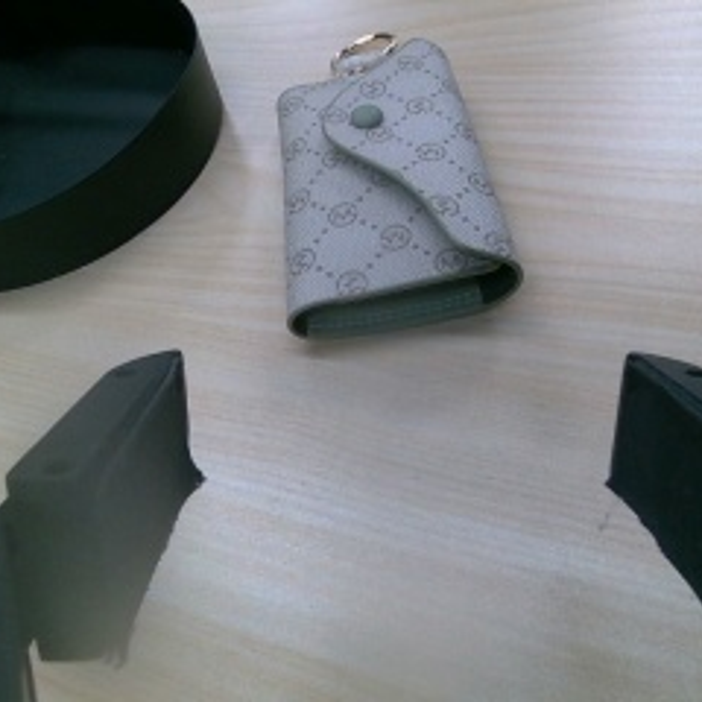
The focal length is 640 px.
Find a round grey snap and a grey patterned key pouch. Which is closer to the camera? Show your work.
Round grey snap: at (370, 115), depth ≈ 19.6 cm
Grey patterned key pouch: at (399, 241), depth ≈ 17.5 cm
Depths: 17.5 < 19.6
Closer to the camera: grey patterned key pouch
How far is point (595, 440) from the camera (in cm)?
15.6
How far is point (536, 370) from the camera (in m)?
0.169
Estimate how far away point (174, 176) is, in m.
0.227
